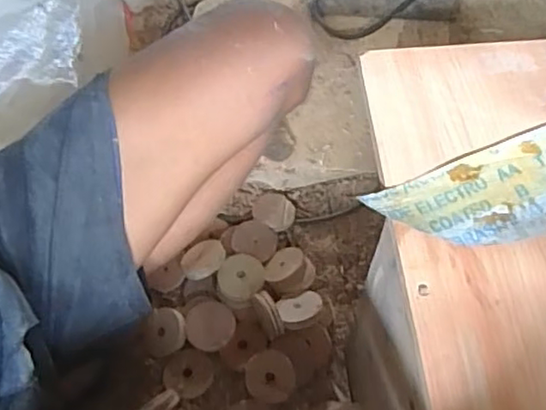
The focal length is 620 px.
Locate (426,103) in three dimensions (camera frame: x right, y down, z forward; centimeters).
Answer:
(11.1, -7.3, 43.9)

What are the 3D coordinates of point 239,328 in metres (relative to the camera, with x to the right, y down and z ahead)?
(-0.035, 0.134, 0.676)

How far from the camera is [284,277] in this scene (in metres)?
0.690

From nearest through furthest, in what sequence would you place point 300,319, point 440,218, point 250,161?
point 440,218 < point 250,161 < point 300,319

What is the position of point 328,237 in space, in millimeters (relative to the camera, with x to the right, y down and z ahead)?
(69, 40, 754)

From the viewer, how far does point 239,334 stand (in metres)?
0.673

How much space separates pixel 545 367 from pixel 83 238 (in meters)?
0.334

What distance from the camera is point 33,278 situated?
0.473 m

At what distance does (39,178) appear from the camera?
47.8cm

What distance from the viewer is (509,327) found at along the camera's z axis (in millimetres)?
356

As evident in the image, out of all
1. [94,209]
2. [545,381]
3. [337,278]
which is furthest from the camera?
[337,278]

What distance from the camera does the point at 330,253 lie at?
74.2 centimetres

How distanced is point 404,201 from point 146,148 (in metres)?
0.210

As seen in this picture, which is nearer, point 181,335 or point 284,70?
point 284,70

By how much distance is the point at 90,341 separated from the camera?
515 millimetres

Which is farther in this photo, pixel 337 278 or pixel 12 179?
pixel 337 278

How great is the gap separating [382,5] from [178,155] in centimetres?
61.5

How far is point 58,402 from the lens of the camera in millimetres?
659

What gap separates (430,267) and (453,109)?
0.419 ft

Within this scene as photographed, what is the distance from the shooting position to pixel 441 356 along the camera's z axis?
0.349 metres

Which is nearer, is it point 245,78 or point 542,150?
point 542,150

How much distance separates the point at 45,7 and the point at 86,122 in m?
0.372

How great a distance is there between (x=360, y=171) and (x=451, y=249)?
0.428 metres
